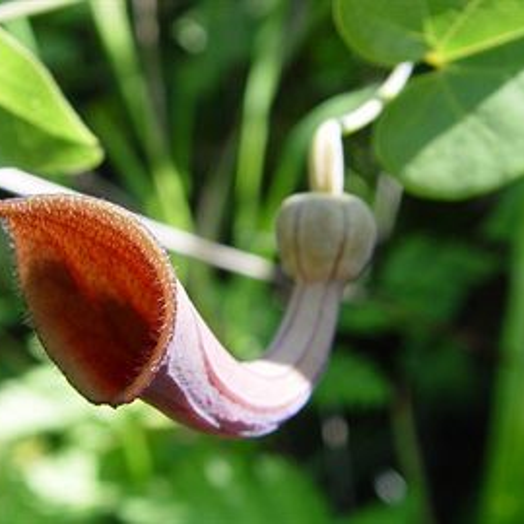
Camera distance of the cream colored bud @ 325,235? I'd say 19.8 cm.
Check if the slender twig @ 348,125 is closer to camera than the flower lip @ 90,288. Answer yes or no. no
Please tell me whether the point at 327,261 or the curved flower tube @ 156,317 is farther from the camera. the point at 327,261
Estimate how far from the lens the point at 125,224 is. Approximately 16.5 cm.
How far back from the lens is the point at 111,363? The camera is 17.5 cm from the point at 111,363.
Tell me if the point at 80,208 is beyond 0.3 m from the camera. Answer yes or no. no
